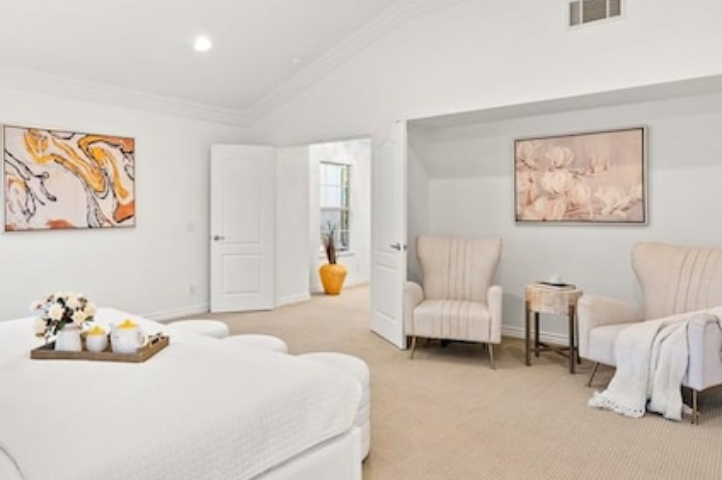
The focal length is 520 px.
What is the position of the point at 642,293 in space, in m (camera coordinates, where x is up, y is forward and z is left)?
(-0.40, 4.24, -2.12)

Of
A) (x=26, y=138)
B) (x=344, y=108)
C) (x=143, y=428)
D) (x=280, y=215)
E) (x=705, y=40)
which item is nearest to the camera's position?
(x=143, y=428)

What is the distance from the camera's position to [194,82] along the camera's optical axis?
5.17 metres

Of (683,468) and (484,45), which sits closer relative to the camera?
(683,468)

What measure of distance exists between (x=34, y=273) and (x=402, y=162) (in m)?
3.48

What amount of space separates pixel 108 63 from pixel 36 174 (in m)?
1.20

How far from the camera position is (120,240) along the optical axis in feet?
16.6

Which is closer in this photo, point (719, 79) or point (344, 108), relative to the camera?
point (719, 79)

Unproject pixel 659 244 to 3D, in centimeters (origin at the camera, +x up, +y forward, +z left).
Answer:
(-2, 411, -219)

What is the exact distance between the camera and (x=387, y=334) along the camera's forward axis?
4.88 meters

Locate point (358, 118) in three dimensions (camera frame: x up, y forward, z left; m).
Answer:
(1.25, 5.24, 0.04)

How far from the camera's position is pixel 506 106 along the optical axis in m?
4.32

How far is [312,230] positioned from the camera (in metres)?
7.95

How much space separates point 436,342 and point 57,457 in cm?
393

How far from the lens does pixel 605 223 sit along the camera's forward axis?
15.1 feet

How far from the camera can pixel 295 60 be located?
17.2 ft

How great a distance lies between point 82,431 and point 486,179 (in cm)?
439

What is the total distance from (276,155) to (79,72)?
2.43 m

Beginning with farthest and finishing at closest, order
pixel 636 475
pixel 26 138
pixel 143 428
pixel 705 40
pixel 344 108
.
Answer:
pixel 344 108 > pixel 26 138 > pixel 705 40 > pixel 636 475 > pixel 143 428

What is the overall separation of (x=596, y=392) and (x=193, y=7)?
4.08 metres

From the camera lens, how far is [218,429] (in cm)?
156

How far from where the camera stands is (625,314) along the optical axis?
3940mm

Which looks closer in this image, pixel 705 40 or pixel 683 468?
pixel 683 468
